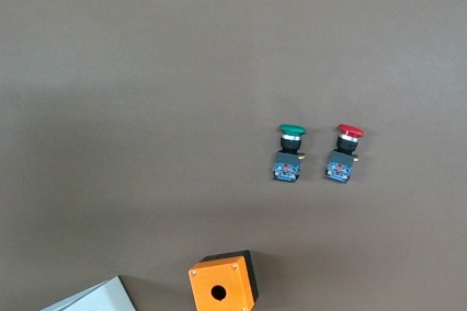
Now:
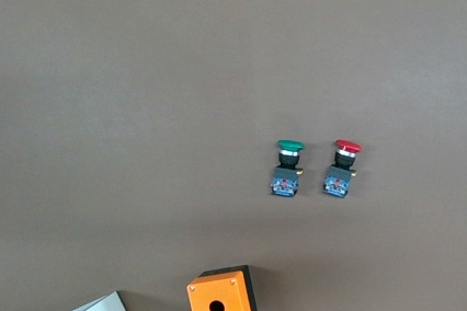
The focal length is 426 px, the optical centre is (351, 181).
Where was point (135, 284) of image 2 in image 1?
[137, 268]
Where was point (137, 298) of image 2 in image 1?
[139, 282]
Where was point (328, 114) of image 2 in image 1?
[330, 98]
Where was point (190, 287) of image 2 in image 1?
[191, 272]
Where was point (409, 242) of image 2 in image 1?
[411, 228]
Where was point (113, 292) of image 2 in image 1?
[115, 277]
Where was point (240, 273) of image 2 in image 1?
[242, 258]
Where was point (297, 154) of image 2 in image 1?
[299, 139]
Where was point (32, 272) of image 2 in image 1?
[33, 256]
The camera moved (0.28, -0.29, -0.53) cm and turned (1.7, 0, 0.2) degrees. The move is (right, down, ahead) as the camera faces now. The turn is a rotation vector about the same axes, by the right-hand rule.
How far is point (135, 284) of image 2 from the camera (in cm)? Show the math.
In image 1: (137, 268)
Lens distortion: small
Corrected for the turn = (137, 268) rotated by (-1.7, 0, -0.2) degrees = (136, 282)
Disparity in y = 282 − 284 = -2 px, too small to triangulate
Depth ≈ 65.7 cm
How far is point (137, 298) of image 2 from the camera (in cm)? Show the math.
In image 1: (139, 282)
Lens distortion: small
Corrected for the turn = (139, 282) rotated by (-1.7, 0, -0.2) degrees = (138, 296)
Disparity in y = 296 − 298 = -2 px, too small to triangulate
Depth ≈ 65.9 cm
